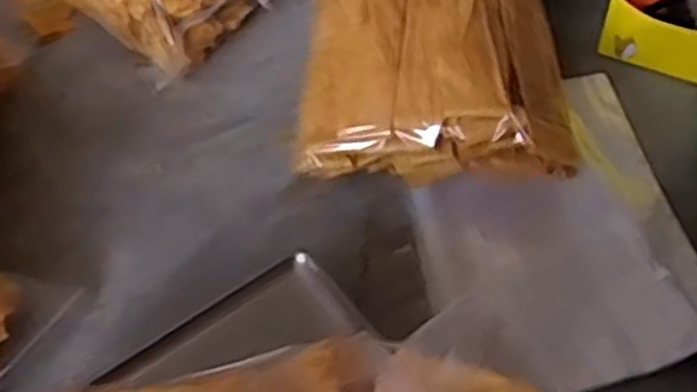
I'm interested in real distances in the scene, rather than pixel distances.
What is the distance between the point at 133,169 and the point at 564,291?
56.6 centimetres

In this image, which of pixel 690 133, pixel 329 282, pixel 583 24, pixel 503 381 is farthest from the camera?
pixel 583 24

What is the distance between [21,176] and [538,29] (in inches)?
27.09

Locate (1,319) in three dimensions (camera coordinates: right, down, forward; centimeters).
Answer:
(-35.5, 12.5, 90.8)

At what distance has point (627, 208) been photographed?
1.011 metres

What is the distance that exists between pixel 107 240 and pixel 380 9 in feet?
1.404

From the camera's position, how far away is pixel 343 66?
0.999 meters

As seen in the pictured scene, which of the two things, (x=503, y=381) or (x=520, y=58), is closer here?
(x=503, y=381)

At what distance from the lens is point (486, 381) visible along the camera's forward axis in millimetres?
501

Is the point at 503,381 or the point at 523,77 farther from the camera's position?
the point at 523,77

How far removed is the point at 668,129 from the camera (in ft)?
3.551

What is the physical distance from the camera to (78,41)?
4.064 ft

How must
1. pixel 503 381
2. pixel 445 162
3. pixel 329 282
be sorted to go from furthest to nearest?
pixel 445 162
pixel 329 282
pixel 503 381

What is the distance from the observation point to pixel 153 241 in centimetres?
101.0

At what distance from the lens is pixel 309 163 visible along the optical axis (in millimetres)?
990

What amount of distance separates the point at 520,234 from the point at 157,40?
0.548 metres

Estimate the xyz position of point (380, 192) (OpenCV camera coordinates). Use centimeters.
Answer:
(3.8, -0.5, 96.3)

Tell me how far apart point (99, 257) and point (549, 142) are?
540 mm

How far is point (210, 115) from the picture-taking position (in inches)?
44.72

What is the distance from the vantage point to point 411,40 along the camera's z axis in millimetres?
998

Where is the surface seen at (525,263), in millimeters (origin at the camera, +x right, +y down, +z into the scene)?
(207, 79, 972)

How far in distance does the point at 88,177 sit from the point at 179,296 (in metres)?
0.235

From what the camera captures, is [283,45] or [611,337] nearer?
[611,337]
